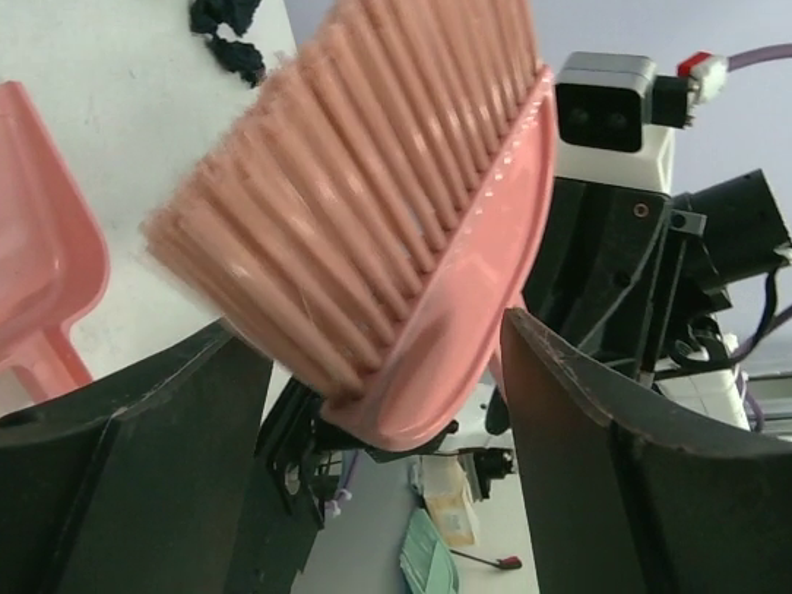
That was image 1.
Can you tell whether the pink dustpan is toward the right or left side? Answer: left
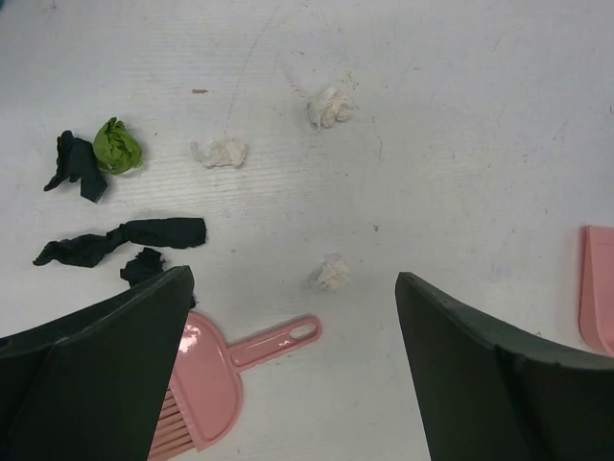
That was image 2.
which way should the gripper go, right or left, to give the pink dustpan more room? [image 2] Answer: left
